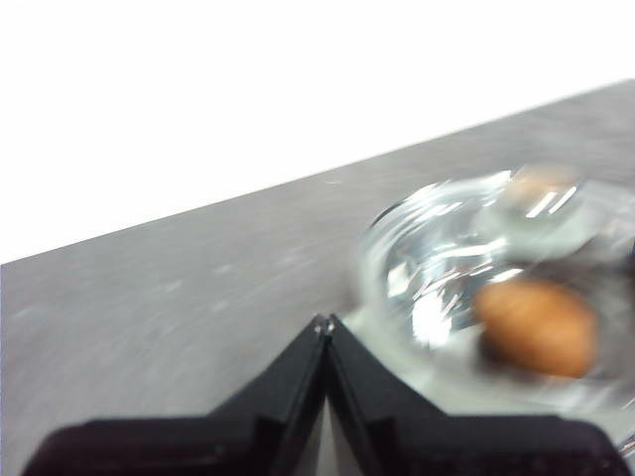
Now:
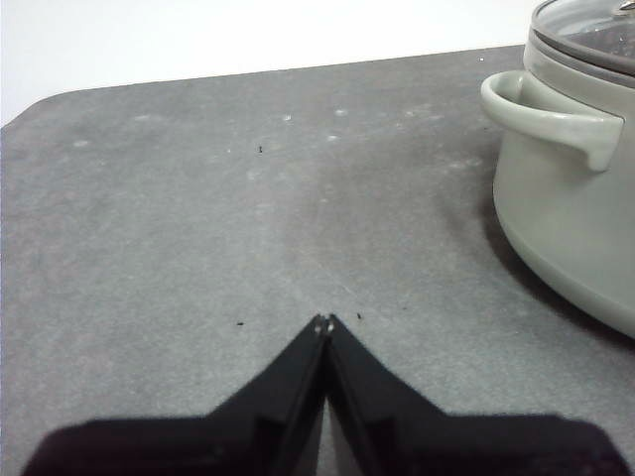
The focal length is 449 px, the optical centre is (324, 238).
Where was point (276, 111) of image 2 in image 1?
[160, 281]
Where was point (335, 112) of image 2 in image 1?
[217, 273]
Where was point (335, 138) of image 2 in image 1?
[222, 308]
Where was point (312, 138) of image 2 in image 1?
[200, 312]
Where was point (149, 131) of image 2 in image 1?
[33, 334]
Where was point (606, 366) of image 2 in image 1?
out of view
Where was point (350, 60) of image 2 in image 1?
[222, 201]
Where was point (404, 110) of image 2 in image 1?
[278, 260]
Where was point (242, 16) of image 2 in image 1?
[109, 185]
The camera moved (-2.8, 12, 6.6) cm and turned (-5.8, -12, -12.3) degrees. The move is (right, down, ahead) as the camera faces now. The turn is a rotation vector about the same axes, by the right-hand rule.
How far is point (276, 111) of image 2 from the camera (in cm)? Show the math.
Same point in image 1: (160, 281)
Lens distortion: small
With the camera's turn undone = (160, 281) rotated by (5.8, 12, 12.3) degrees = (260, 210)
Parallax in y = 210 - 111 = 99 px
Pixels from centre = 210 - 238 = -28 px
Depth = (focal length * move down - pixels from centre * move ahead) / parallax = (449 * 12 - (-28) * 6.6) / 99 = (5388 - (-184.8)) / 99 = 5572.8 / 99 = 56.3 cm
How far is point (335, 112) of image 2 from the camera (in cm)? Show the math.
Same point in image 1: (217, 273)
Lens distortion: small
With the camera's turn undone = (217, 273) rotated by (5.8, 12, 12.3) degrees = (312, 214)
Parallax in y = 214 - 112 = 102 px
Pixels from centre = 214 - 238 = -24 px
Depth = (focal length * move down - pixels from centre * move ahead) / parallax = (449 * 12 - (-24) * 6.6) / 102 = (5388 - (-158.4)) / 102 = 5546.4 / 102 = 54.4 cm
